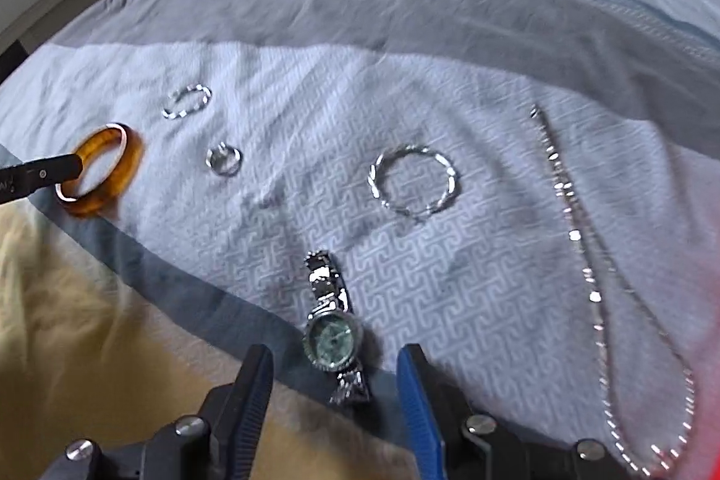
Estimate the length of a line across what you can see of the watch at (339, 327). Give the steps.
Physical size ≈ 2.1 cm
Opposite edges: (304, 331), (361, 325)
Apparent size = √((361 - 304)² + (331 - 325)²) = 57 px
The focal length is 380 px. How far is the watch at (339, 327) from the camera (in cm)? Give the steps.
Distance from the camera = focal length × physical size / apparent size = 380 × 2.1 / 57 = 14.0 cm
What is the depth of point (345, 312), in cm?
14.2
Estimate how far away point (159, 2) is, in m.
0.41
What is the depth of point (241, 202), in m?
0.18
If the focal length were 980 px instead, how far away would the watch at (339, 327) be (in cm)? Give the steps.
Distance from the camera = focal length × physical size / apparent size = 980 × 2.1 / 57 = 36.1 cm
